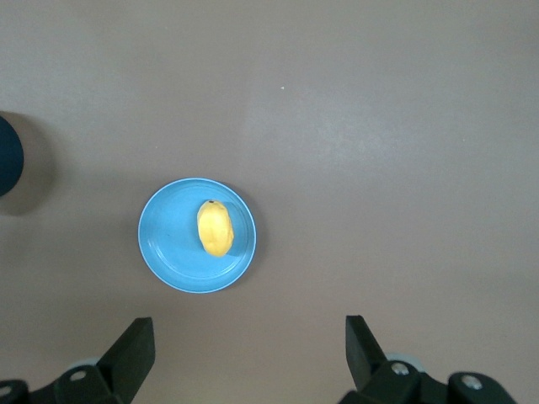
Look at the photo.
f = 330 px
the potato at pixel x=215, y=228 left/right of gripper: Left
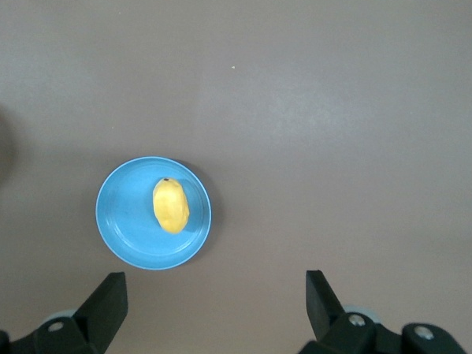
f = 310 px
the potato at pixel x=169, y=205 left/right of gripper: Left
